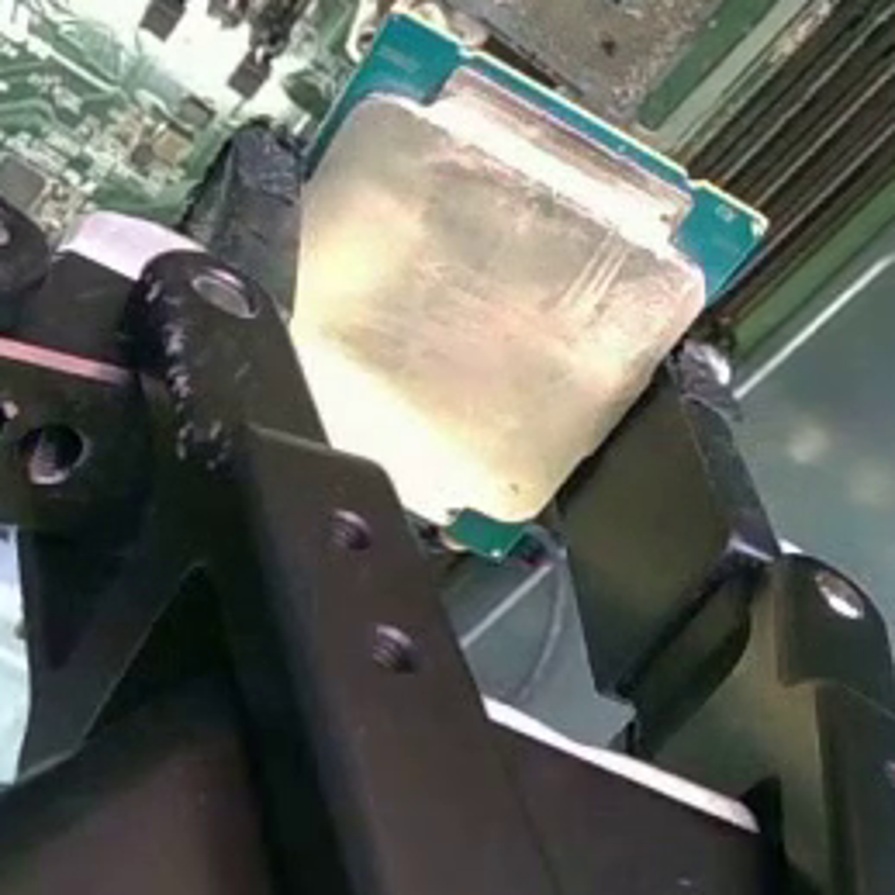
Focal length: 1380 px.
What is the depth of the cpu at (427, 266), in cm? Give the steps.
Actual size ~ 4.2 cm
Endpoints: (302, 191), (636, 392)
Size in the image = sqrt((636 - 302)**2 + (392 - 191)**2) = 390 px
Distance from the camera = focal length * actual size / size in the image = 1380 * 4.2 / 390 = 14.9 cm
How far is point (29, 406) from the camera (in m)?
0.103
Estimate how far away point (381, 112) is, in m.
0.131
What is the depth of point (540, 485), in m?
0.154
